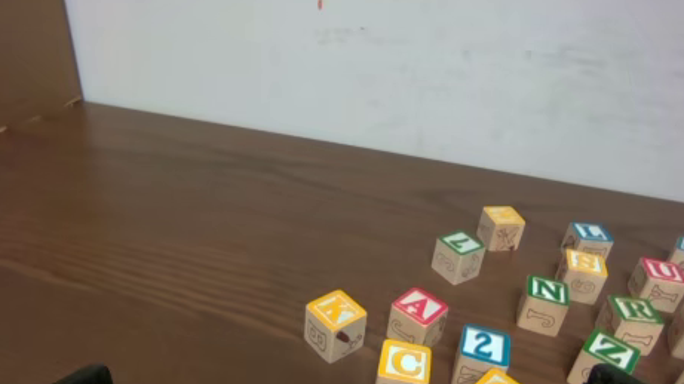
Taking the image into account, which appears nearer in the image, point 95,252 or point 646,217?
point 95,252

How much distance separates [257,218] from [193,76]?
0.290m

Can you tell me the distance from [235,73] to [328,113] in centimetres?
13.3

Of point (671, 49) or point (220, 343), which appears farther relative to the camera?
point (671, 49)

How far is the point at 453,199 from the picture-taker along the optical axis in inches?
20.76

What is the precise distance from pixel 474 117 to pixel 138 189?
38.9 cm

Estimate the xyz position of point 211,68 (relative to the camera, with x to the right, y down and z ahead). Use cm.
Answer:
(-17.2, -16.1, 64.6)

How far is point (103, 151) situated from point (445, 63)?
41.3 cm

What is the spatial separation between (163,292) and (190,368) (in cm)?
8.0

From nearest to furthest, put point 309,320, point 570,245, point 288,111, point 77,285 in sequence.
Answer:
point 309,320, point 77,285, point 570,245, point 288,111

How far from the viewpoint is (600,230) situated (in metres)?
0.430

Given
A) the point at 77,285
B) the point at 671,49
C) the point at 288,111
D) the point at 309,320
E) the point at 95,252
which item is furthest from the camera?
the point at 288,111

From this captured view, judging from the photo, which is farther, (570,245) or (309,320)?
(570,245)

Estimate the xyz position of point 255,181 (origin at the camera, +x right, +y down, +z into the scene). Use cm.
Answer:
(-9.4, -1.1, 52.8)

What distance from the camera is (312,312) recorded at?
310mm

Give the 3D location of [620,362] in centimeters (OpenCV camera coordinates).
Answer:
(17.3, 10.6, 29.0)

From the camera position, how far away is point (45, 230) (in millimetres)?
419

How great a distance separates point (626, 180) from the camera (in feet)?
1.890

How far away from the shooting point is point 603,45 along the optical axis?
521 mm

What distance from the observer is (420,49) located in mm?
570

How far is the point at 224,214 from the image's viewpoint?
1.521 ft

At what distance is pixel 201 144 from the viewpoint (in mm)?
608

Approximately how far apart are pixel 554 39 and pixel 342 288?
0.366 m
